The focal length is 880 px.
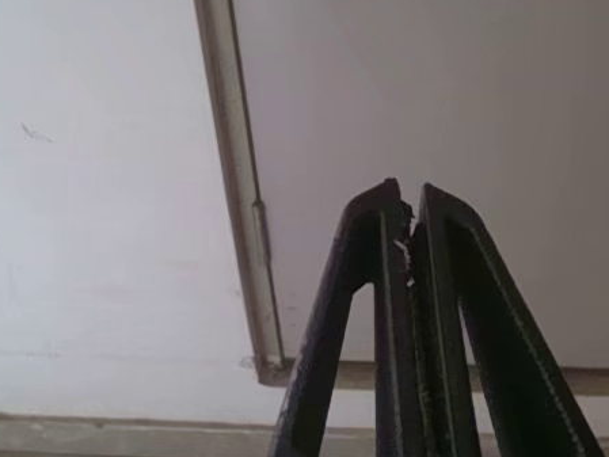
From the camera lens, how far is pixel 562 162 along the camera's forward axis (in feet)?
3.496

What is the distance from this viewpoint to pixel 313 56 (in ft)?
3.346

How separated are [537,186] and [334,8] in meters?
0.337

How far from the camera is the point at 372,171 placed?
3.614 feet

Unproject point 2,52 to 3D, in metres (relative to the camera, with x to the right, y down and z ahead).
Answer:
(-0.348, -0.203, 1.036)

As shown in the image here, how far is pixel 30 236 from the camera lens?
1.215 meters

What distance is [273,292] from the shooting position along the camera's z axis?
4.168 ft

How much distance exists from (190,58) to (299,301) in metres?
0.408

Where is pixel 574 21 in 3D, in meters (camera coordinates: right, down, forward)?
(0.290, -0.224, 0.953)

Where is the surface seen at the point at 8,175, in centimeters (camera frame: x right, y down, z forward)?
(-38.0, -6.8, 115.3)

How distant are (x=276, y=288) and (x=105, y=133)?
333 mm

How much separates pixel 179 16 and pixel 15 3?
0.184 m

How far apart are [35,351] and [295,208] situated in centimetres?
50.0

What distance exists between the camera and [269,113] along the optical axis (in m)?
1.078

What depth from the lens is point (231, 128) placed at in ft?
3.604

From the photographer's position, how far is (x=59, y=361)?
1.380 metres

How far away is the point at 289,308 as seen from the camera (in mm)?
1284

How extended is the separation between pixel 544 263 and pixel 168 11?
580 mm
